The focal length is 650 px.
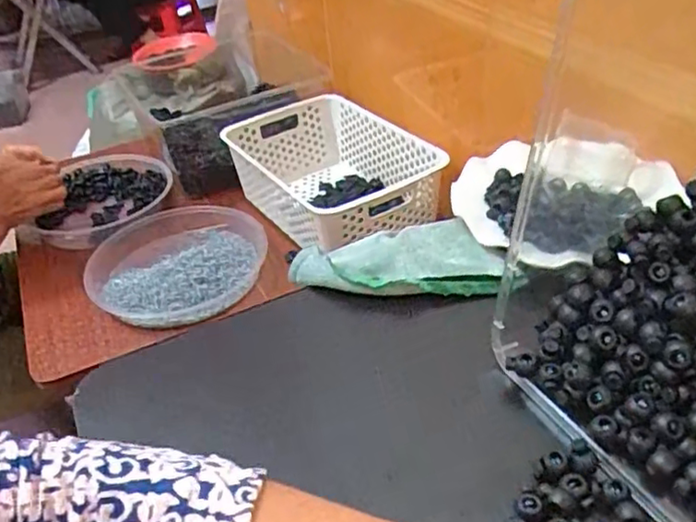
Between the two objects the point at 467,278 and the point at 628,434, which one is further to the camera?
the point at 467,278

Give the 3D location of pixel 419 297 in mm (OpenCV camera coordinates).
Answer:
(54, 27, 485)

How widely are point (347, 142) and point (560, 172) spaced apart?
55.2 centimetres

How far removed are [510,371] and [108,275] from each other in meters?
0.678

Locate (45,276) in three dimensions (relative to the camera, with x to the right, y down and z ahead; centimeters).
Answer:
(-43.7, 2.2, 93.9)

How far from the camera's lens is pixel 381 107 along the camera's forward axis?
1184 mm

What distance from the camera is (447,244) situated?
1.701 ft

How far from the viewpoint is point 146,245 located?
3.224ft

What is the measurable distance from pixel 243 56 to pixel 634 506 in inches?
62.54

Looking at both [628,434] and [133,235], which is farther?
[133,235]

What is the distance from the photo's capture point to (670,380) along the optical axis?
13.84 inches

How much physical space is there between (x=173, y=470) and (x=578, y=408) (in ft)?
0.744

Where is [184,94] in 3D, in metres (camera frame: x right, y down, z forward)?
(-0.422, -0.431, 1.684)

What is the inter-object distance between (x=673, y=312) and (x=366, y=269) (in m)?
0.220

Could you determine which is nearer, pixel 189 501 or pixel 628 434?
pixel 189 501

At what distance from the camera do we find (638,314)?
36.8cm

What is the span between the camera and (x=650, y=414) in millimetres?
348

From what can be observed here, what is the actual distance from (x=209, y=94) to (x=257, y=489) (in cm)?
152.6

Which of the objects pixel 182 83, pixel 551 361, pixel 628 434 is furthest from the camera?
pixel 182 83

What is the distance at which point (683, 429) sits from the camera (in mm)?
340

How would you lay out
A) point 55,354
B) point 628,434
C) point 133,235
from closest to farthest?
point 628,434 → point 55,354 → point 133,235

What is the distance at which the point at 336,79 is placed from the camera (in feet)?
3.601

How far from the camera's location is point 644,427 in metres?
0.349
